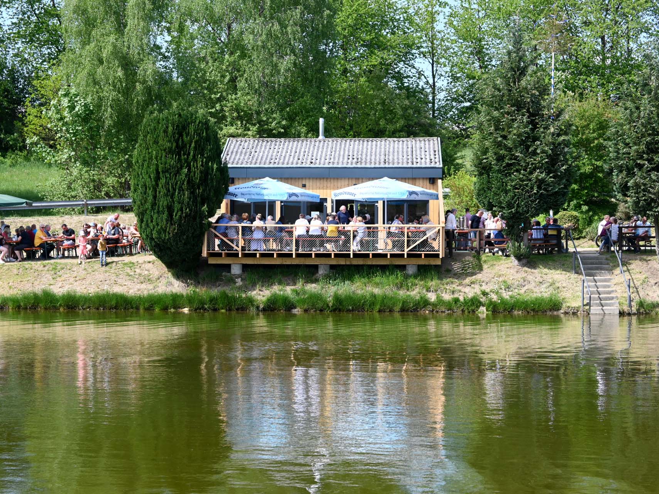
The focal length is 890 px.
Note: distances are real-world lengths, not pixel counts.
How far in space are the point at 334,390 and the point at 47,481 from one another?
20.6 ft

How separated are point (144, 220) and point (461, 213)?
19378mm

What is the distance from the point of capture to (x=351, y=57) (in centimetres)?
5471

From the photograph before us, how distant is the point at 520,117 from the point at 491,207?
3151mm

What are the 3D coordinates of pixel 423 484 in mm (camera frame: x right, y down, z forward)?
(1180, 2971, 11136)

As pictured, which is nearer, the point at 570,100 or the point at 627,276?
the point at 627,276

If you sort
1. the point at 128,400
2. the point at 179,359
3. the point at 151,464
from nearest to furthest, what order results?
the point at 151,464
the point at 128,400
the point at 179,359

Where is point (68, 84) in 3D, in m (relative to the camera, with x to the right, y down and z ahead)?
(-13.90, -8.65, 47.37)

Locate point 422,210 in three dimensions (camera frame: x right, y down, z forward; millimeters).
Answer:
(3444, -1342, 33049)

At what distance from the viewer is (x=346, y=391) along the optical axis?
1631 cm

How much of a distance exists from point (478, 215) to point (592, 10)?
86.1ft

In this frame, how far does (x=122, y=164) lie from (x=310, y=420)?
32419 millimetres

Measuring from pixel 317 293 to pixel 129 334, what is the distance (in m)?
7.37

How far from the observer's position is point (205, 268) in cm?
3052

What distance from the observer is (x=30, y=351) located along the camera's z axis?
67.4 feet

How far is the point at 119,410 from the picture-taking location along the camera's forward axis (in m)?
14.8

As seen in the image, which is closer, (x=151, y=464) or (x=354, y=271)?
(x=151, y=464)

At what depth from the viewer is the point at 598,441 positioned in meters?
13.0

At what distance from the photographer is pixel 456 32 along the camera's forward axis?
5650 cm

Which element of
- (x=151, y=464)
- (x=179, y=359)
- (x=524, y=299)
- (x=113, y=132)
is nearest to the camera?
(x=151, y=464)

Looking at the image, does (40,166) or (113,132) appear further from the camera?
(40,166)

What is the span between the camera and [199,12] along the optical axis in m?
43.5

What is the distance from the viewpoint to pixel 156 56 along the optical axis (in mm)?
42315
